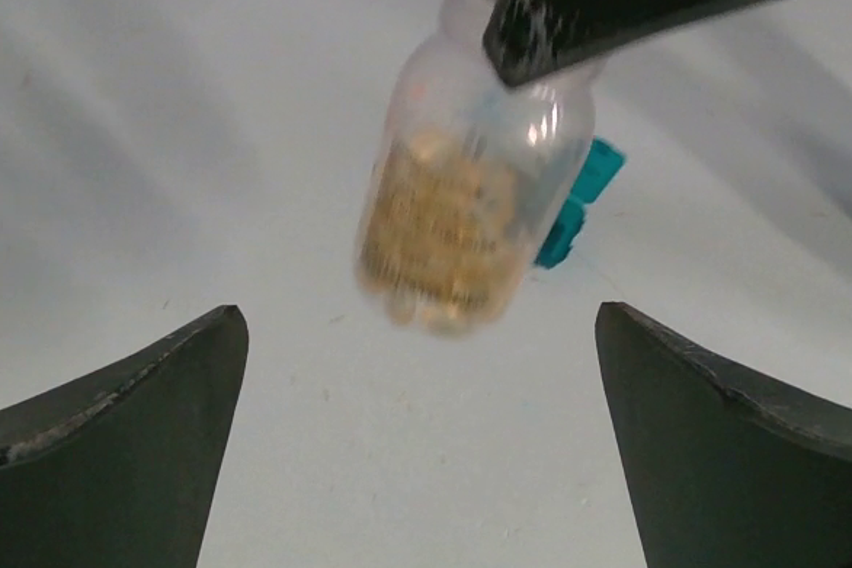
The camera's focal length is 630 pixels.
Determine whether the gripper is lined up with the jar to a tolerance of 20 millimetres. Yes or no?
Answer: No.
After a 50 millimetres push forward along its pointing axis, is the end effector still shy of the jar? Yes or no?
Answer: No.
